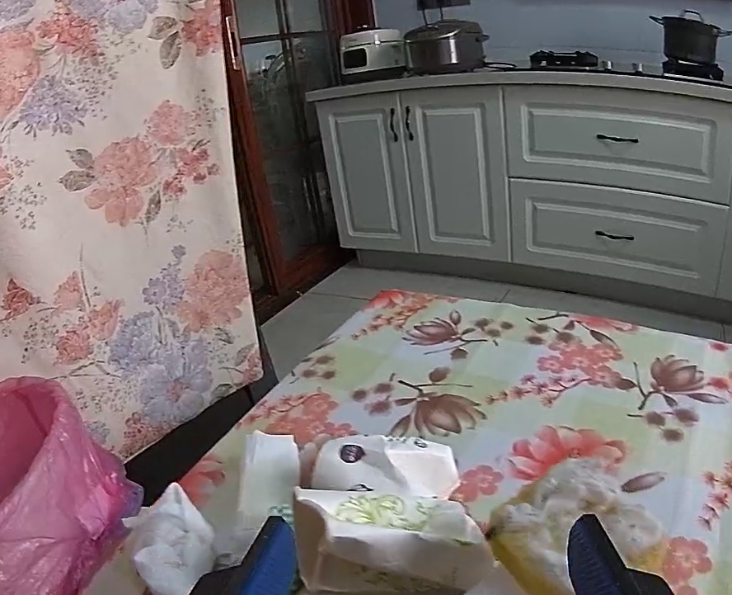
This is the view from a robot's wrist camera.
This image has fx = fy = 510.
<question>Report the depth value at point 118,318.</question>
<answer>approximately 60.9 centimetres</answer>
<question>Would you say point 195,183 lies more than 100 centimetres from where the camera is?</question>
<answer>no</answer>
<question>Quick one: point 451,531 or point 87,573, which is farther out from the camera?</question>
<answer>point 87,573</answer>
<question>I'd like the distance from the camera to point 288,125.</question>
<answer>approximately 219.4 centimetres</answer>
